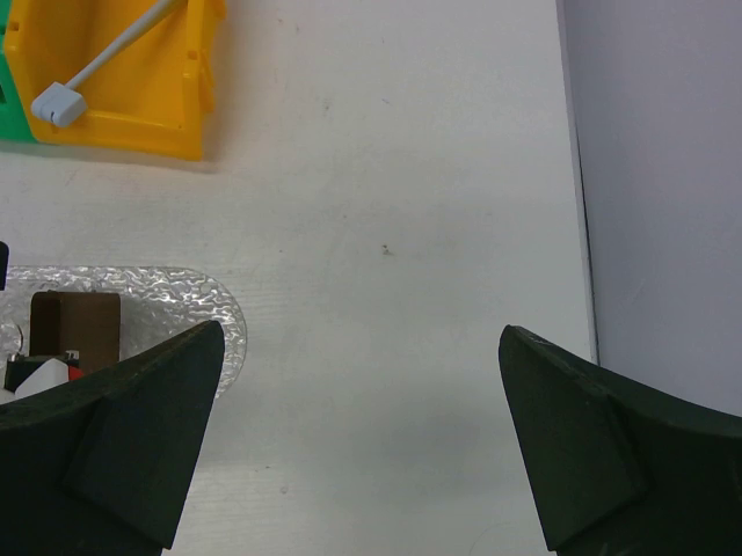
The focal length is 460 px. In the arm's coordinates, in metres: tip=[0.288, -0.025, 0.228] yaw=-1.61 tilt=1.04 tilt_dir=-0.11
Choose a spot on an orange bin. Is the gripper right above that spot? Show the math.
Orange bin: pixel (175, 129)
Spot straight below the gripper: (327, 345)
Offset right in the picture ≈ -0.119 m
Offset up in the picture ≈ 0.157 m
Picture right, in the arm's axes = (cos(yaw), sin(yaw)) = (cos(-1.61), sin(-1.61)) = (-0.039, -0.999)
Picture up, in the arm's axes = (-sin(yaw), cos(yaw)) = (0.999, -0.039)
Move = offset right * picture right + offset up * picture up = -0.119 * (-0.039, -0.999) + 0.157 * (0.999, -0.039) = (0.161, 0.113) m
Target = tip + move = (0.288, -0.025) + (0.161, 0.113) = (0.449, 0.088) m
Length of the move = sqrt(0.161^2 + 0.113^2) = 0.197 m
Lined up (within 0.02 m)? 0.197 >= 0.02, so no
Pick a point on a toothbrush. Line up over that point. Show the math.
Toothbrush: pixel (59, 105)
Spot straight below the gripper: (327, 345)
Offset right in the picture ≈ -0.192 m
Offset up in the picture ≈ 0.162 m
Picture right, in the arm's axes = (cos(yaw), sin(yaw)) = (cos(-1.61), sin(-1.61)) = (-0.039, -0.999)
Picture up, in the arm's axes = (-sin(yaw), cos(yaw)) = (0.999, -0.039)
Move = offset right * picture right + offset up * picture up = -0.192 * (-0.039, -0.999) + 0.162 * (0.999, -0.039) = (0.169, 0.185) m
Target = tip + move = (0.288, -0.025) + (0.169, 0.185) = (0.457, 0.160) m
Length of the move = sqrt(0.169^2 + 0.185^2) = 0.251 m
Lined up already (within 0.02 m)? 0.251 >= 0.02, so no
